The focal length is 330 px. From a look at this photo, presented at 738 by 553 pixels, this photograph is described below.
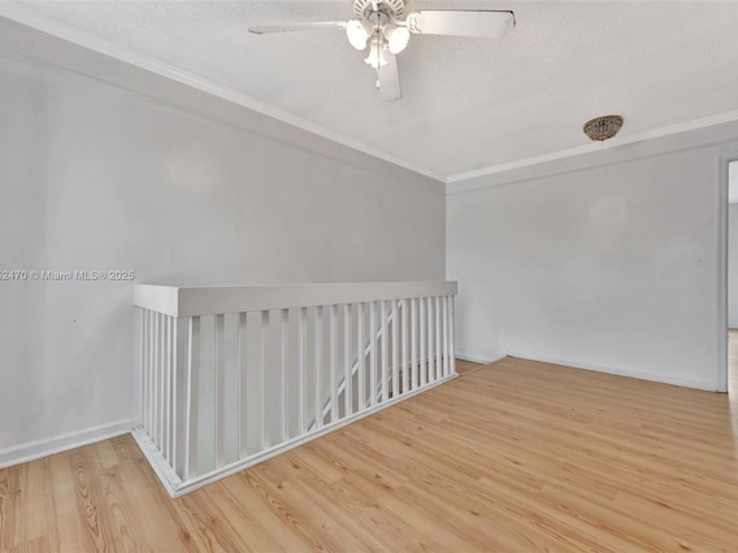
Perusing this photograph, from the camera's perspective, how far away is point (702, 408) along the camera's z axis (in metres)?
2.40

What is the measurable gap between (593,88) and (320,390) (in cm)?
291

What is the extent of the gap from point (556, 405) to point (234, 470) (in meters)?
2.29

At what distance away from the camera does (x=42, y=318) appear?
1957mm

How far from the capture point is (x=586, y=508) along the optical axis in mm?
1387

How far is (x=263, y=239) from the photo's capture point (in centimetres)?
286

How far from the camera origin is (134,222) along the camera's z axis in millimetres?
2235

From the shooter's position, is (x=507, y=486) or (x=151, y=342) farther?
(x=151, y=342)

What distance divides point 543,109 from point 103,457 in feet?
12.8

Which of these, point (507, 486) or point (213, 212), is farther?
point (213, 212)

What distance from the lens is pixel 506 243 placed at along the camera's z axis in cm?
416

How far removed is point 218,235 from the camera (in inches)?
102

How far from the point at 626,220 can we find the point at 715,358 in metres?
1.44

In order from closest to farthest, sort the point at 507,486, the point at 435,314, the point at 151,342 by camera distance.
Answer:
the point at 507,486
the point at 151,342
the point at 435,314

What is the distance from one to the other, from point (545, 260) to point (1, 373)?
14.9ft

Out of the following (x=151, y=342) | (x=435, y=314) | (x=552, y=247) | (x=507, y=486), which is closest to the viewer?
(x=507, y=486)

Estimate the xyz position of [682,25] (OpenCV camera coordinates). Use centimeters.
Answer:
(174, -139, 175)

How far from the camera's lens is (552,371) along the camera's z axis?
134 inches

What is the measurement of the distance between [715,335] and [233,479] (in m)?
3.88

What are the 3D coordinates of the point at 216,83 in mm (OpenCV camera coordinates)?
(-1126, -1434, 2518)

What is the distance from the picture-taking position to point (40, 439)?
1.94 metres

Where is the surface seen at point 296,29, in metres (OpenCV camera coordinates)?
(-0.33, -1.15, 1.56)

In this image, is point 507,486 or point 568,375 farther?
point 568,375
